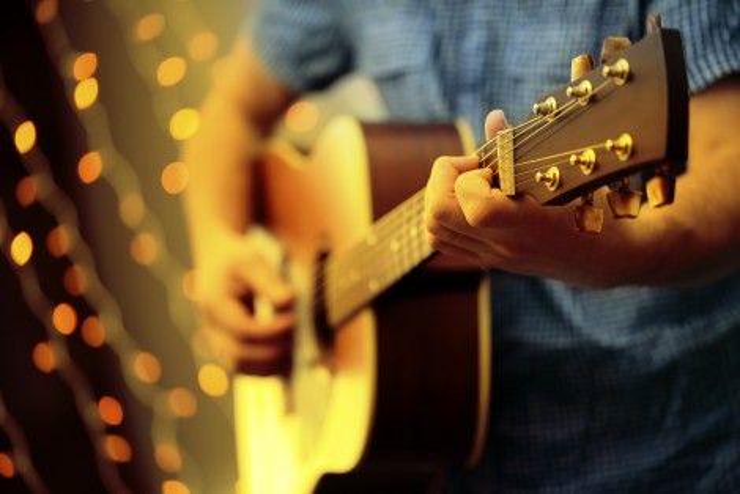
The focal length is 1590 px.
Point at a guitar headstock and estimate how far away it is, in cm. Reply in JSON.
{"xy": [602, 126], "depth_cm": 92.6}
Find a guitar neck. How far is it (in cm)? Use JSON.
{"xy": [377, 260], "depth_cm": 119.9}
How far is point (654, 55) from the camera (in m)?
0.893
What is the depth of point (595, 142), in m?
0.929
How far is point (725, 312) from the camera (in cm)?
117.5
